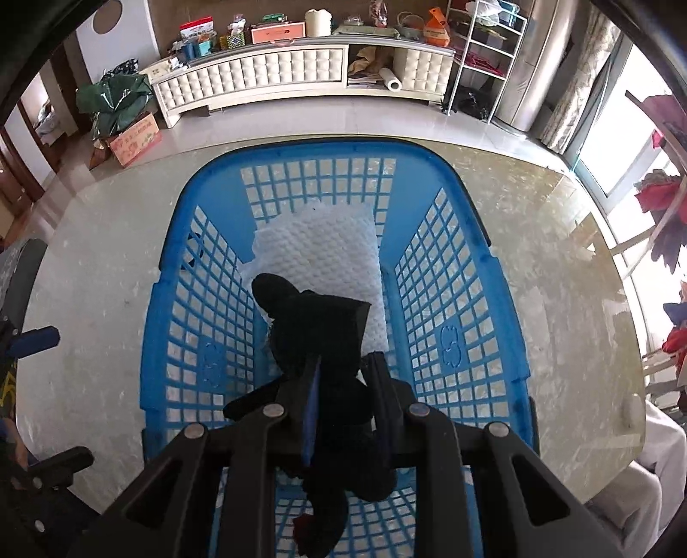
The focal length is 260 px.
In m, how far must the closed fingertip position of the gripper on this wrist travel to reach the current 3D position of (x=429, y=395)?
0.09

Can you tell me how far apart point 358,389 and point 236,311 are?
12.1cm

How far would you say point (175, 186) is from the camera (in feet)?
1.04

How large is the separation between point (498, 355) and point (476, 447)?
58mm

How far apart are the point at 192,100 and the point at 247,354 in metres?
1.59

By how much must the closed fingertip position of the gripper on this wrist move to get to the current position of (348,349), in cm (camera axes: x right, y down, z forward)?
(0.0, -1.2, -1.6)

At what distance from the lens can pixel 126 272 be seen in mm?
253

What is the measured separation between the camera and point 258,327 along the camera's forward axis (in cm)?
21.6

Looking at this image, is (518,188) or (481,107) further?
(481,107)

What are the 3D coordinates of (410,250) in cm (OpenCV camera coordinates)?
(5.3, -3.4, 20.9)

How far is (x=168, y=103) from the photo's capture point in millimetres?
953

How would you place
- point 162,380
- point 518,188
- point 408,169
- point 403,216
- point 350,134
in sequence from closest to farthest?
point 162,380
point 408,169
point 403,216
point 518,188
point 350,134

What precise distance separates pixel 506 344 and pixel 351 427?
80 millimetres

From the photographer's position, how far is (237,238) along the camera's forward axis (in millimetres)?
184

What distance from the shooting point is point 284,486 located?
167 millimetres

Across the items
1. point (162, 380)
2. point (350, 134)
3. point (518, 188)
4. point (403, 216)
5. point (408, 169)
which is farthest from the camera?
point (350, 134)

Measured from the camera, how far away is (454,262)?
152mm

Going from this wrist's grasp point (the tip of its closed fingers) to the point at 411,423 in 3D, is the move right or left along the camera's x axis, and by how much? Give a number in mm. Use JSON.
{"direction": "right", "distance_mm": 20}

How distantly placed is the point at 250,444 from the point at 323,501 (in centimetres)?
7.1

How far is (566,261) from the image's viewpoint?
283 millimetres

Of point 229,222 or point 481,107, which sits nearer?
point 229,222

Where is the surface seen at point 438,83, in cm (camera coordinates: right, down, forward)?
(51.2, -115.3, 103.8)

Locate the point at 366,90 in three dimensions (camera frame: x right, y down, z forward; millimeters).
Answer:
(111, -1092, 1115)

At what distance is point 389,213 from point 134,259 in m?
0.32

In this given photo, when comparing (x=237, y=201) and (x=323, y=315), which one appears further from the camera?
(x=237, y=201)

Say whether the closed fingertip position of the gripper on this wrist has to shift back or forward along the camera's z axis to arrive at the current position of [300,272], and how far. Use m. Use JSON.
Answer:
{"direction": "forward", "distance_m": 0.039}

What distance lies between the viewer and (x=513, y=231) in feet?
0.97
